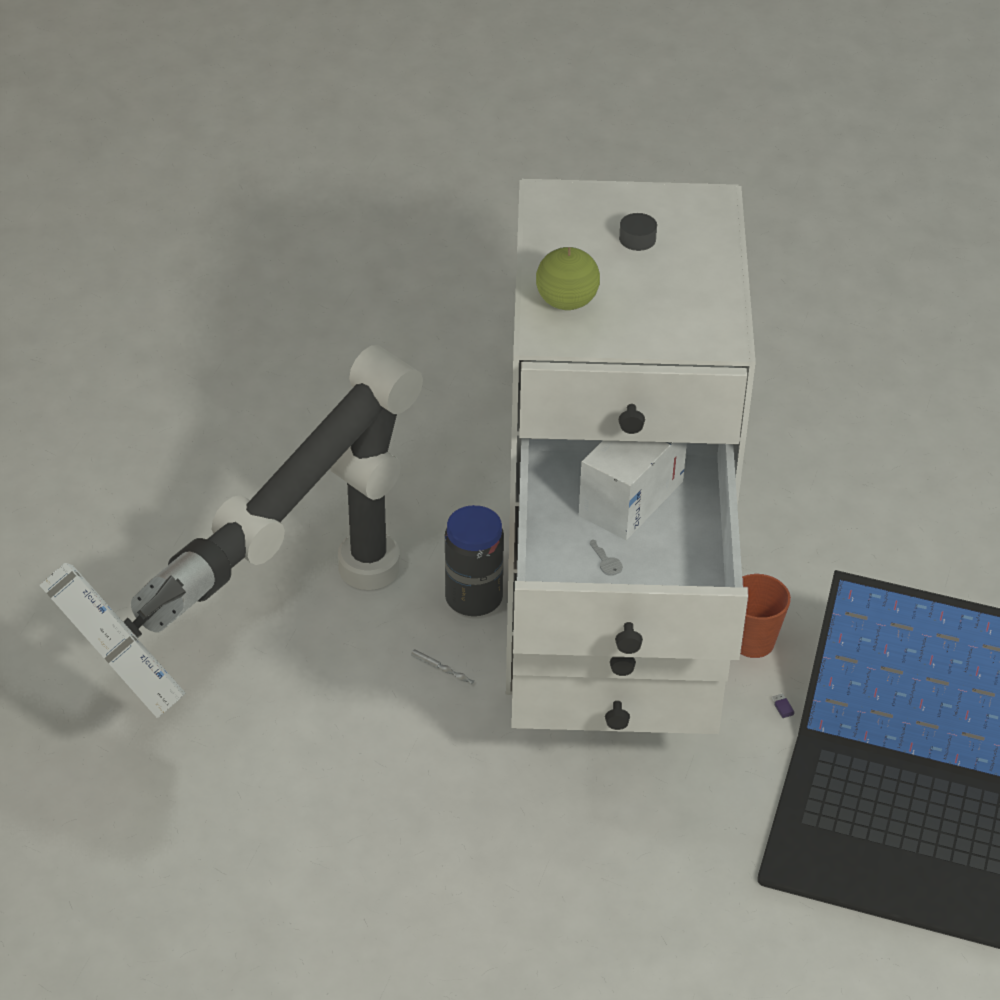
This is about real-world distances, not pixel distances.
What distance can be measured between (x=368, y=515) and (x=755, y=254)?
0.859 metres

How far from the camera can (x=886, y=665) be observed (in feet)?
8.387

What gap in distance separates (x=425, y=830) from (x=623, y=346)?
614 mm

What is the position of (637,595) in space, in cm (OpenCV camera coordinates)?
(13.6, 9.5, 219.4)

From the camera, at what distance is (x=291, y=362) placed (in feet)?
10.051

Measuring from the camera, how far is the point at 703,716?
2.441m

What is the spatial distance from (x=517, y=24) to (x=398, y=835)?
1.654 meters

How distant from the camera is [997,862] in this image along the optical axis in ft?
8.094

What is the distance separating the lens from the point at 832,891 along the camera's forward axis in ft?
7.999

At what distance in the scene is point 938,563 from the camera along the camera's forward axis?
9.214 feet

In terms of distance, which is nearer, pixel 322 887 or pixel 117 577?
pixel 322 887

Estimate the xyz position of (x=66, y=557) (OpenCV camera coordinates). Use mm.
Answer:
(-547, 73, 2796)

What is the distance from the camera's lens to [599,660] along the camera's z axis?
2.359 m

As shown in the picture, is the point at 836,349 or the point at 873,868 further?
the point at 836,349

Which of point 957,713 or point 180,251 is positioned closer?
point 957,713

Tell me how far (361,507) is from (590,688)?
42.5cm

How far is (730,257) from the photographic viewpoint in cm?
238.4
